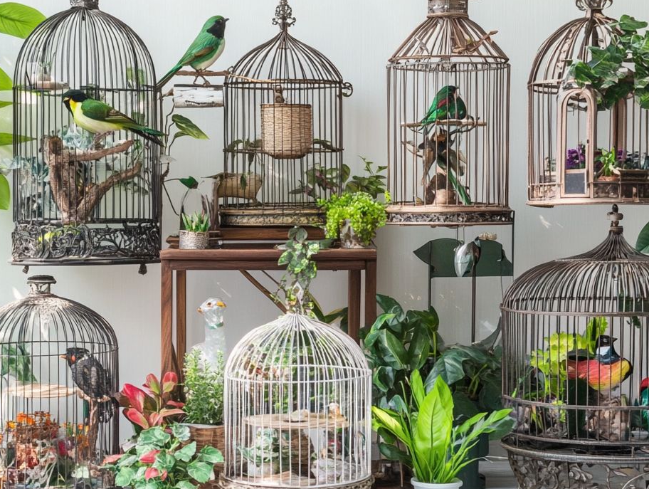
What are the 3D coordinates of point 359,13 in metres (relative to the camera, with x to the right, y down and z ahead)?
(0.17, -1.09, 4.33)

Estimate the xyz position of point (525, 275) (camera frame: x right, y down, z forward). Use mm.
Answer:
(826, 126, 3804)

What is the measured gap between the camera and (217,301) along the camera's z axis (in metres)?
3.73

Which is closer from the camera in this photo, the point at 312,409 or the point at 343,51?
the point at 312,409

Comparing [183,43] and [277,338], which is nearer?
[277,338]

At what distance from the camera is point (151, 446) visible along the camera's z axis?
3.34 metres

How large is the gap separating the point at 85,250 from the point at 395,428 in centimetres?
146

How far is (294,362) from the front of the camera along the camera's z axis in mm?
3606

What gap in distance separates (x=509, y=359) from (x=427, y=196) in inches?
29.3

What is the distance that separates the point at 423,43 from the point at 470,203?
0.72 meters

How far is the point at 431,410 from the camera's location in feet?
11.2

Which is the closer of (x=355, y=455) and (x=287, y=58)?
(x=355, y=455)

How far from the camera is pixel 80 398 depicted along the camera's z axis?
3.83m

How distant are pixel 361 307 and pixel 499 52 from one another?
131 centimetres

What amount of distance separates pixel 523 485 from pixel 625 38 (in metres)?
1.75

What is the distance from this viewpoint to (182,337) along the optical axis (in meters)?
3.91

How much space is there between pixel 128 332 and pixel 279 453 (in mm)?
1304

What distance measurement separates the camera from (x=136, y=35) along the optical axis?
13.0ft

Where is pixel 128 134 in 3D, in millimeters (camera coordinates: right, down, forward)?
(-872, -490, 4073)

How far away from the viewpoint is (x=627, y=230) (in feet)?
14.5

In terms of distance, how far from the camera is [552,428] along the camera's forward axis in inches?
144
